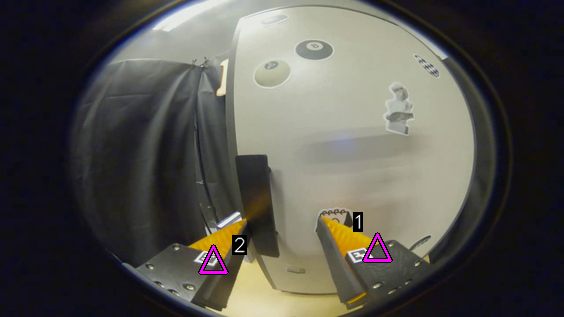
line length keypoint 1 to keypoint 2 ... 105 mm
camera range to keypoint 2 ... 61 mm
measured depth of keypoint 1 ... 65 mm
